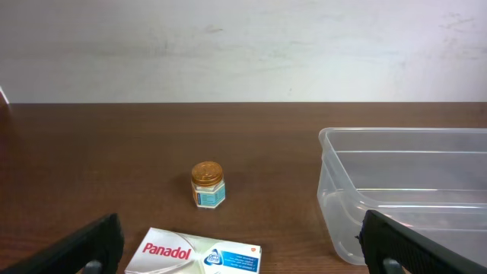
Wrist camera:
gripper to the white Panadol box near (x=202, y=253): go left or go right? Left for the white Panadol box near (x=202, y=253).
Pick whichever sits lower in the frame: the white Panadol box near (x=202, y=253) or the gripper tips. The white Panadol box near (x=202, y=253) is lower in the frame.
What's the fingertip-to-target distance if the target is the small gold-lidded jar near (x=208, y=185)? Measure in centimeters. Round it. approx 21cm
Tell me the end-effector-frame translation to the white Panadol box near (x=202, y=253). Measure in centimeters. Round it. Using the gripper's own axes, the move from the fingertips to the white Panadol box near (x=202, y=253) is 4cm left, 13cm down and 9cm forward.
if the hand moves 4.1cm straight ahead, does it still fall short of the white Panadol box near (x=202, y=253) yes
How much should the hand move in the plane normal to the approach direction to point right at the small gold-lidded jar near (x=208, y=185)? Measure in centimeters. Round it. It's 4cm left and 11cm down in the gripper's frame.
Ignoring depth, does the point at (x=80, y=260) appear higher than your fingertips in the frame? No.
